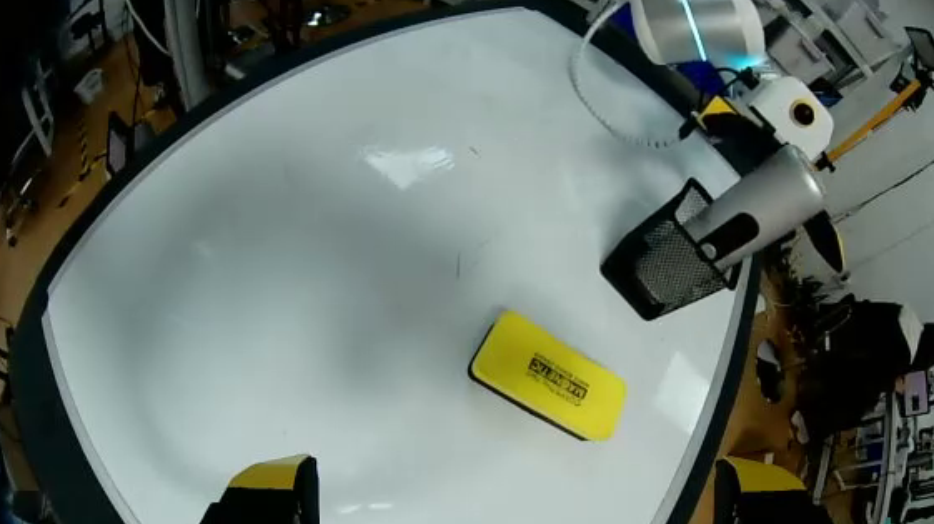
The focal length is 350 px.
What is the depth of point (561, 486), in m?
0.231
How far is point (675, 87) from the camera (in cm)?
57.8
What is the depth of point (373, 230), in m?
0.245
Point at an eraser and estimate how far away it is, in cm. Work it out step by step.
Position in the image: (548, 375)
Edge pixels: (532, 413), (572, 348)
Size in pixels = √((572 - 532)² + (413 - 348)²) = 76 px
True size ≈ 5.1 cm
Distance = focal length × true size / size in pixels = 350 × 5.1 / 76 = 23.5 cm
